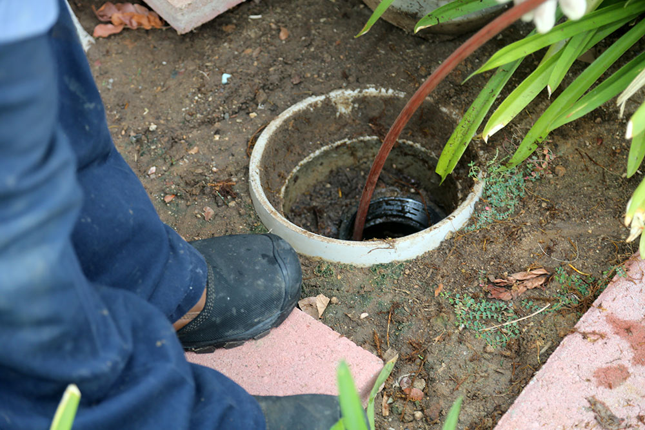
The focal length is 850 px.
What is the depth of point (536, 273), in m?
0.992
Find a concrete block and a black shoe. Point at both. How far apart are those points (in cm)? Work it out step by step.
Concrete block: at (294, 361), depth ≈ 92.7 cm
Black shoe: at (244, 291), depth ≈ 92.0 cm
Gap in the image plane ≈ 9.4 cm
Depth gap = 92.7 - 92.0 = 0.7 cm
Straight-line distance = sqrt(gap in the image plane^2 + depth gap^2) = sqrt(9.4^2 + 0.7^2) = 9.4 cm
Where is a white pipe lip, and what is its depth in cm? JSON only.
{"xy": [347, 246], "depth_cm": 101.2}
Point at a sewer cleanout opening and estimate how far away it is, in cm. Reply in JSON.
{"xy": [340, 166], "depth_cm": 125.4}
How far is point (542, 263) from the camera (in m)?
1.003
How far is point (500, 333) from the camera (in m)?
0.962
